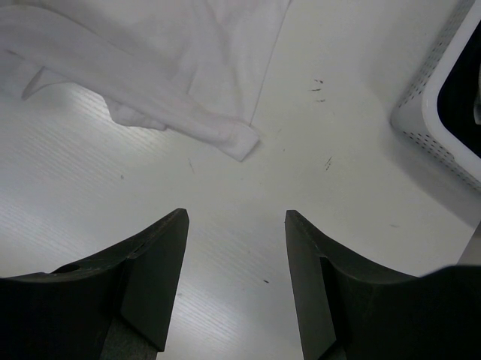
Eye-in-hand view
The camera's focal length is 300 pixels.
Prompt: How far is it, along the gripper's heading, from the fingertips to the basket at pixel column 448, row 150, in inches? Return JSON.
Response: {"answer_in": 4.4}

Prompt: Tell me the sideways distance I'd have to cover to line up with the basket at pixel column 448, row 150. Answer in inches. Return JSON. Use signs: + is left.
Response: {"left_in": -7.5}

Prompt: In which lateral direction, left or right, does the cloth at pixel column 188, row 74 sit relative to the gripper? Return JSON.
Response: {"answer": "left"}

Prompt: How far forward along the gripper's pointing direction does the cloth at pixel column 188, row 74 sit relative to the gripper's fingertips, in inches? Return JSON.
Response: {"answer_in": 8.1}

